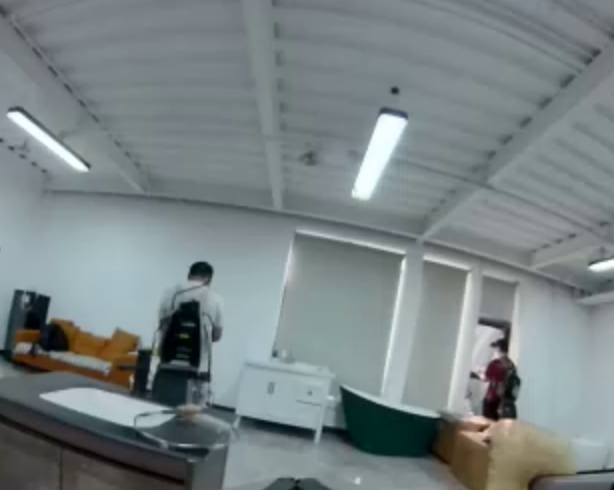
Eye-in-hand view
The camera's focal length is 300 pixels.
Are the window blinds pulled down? Yes, they're down.
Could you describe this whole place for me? It's a bright room with white walls, a ribbed white ceiling and long ceiling lights, seen at a tilt. Two people wearing things on their backs stand in the room, with an orange sofa on the left and a green bathtub near the covered windows. A dark counter with a clear glass lid on it is in the foreground, and brown boxes sit on the right.
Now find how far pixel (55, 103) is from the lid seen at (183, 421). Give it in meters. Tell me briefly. The distance is about 3.05 meters.
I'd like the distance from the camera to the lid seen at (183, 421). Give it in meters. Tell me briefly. 0.75 meters from the camera.
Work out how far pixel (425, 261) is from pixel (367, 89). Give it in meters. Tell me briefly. Best guess: 2.67 meters.
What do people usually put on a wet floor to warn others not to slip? A wet floor sign
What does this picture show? It shows a spacious white room with two people, a sofa, a white cabinet, a bathtub and a dark counter in front.
